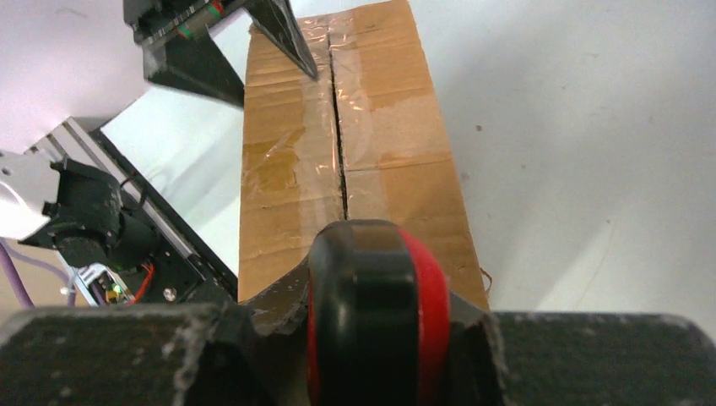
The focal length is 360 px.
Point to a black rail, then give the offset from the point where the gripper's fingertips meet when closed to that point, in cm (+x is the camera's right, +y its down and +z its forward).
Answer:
(181,262), offset (-21.7, 5.4, 29.1)

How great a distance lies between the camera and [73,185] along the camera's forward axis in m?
0.342

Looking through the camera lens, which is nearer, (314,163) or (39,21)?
(314,163)

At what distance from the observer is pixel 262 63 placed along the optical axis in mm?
264

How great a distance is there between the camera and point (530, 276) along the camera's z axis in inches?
14.97

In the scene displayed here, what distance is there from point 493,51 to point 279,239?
460mm

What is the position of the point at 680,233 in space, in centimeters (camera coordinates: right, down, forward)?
(33.2, 3.2, 37.4)

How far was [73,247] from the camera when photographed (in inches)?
13.78

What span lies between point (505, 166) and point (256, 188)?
12.76 inches

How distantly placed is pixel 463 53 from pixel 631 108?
227 millimetres

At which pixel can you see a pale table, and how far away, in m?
(582, 127), 0.446 m

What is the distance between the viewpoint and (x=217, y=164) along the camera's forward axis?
51.0 centimetres

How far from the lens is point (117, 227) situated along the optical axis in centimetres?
37.9

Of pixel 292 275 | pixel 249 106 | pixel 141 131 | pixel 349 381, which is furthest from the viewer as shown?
pixel 141 131

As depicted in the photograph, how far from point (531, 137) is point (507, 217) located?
0.115 m

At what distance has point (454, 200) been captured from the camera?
205mm

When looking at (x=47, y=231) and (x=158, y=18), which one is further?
(x=47, y=231)

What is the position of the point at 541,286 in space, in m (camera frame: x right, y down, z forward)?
(0.187, 0.086, 0.374)

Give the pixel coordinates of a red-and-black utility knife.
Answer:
(419, 314)

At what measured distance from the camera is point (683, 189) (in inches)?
15.49
